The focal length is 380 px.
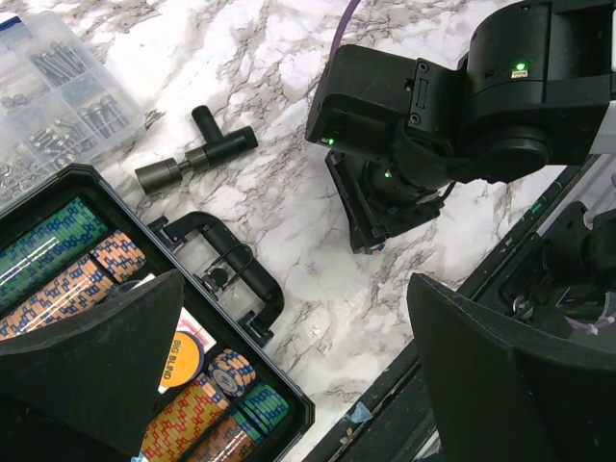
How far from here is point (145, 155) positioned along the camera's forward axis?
39.5cm

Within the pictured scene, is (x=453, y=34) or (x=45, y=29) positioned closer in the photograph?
(x=45, y=29)

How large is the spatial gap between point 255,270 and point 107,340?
0.289 m

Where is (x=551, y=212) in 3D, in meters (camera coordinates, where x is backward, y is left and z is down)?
(-0.527, -0.339, -0.033)

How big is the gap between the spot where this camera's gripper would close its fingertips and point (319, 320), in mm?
276

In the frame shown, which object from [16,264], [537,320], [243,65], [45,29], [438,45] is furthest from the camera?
[438,45]

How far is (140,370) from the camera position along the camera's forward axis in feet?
0.373

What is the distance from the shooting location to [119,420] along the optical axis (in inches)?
4.01

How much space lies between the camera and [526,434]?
0.070 metres

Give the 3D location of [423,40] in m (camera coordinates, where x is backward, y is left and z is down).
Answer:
(-0.518, -0.157, -0.270)

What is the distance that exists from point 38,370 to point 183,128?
0.377m

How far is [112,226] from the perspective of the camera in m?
0.341

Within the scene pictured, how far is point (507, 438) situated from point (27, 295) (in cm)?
37.3

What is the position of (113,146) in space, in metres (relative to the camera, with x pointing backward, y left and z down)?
(-0.357, 0.189, -0.085)

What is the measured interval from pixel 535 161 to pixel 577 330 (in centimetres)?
42.4

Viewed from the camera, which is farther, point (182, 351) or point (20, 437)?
point (182, 351)

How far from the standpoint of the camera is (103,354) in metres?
0.094

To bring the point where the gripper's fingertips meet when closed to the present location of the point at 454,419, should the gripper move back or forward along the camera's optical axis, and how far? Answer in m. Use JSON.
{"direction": "back", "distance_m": 0.046}

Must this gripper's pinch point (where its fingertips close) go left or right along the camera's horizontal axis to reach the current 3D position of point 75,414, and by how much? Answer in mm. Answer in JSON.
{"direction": "left", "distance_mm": 46}

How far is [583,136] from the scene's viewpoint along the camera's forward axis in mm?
186

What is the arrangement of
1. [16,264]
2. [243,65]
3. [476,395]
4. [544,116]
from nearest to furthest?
[476,395] → [544,116] → [16,264] → [243,65]

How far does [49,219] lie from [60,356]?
30.4 centimetres

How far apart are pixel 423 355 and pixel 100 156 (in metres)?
0.351

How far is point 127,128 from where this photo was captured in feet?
1.182

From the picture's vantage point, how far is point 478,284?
1.561 ft

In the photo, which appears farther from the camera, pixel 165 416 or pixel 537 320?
pixel 537 320

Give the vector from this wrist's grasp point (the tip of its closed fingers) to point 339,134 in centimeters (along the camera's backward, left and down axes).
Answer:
(-9.7, -2.5, -8.5)
